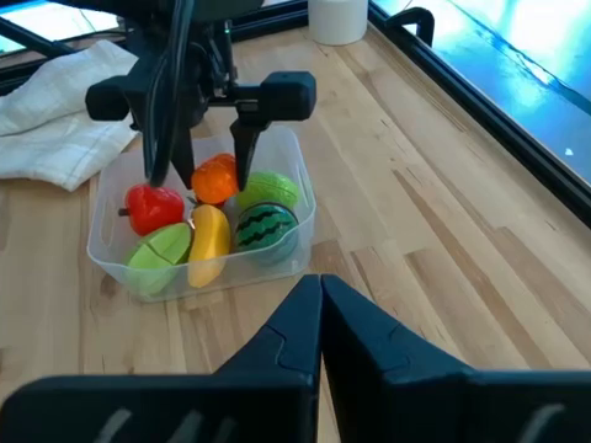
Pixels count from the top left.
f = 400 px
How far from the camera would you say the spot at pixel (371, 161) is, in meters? That's 0.487 m.
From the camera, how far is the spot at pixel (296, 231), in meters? Somewhere near 0.342 m.
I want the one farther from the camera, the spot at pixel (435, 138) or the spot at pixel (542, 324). That would be the spot at pixel (435, 138).
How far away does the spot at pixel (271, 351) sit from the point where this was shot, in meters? Roughly 0.064 m from the viewpoint.
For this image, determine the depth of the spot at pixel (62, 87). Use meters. About 0.568 m.
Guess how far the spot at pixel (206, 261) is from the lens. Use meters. About 0.340 m from the camera.
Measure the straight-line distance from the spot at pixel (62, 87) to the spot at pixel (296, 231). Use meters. It's about 0.456 m.
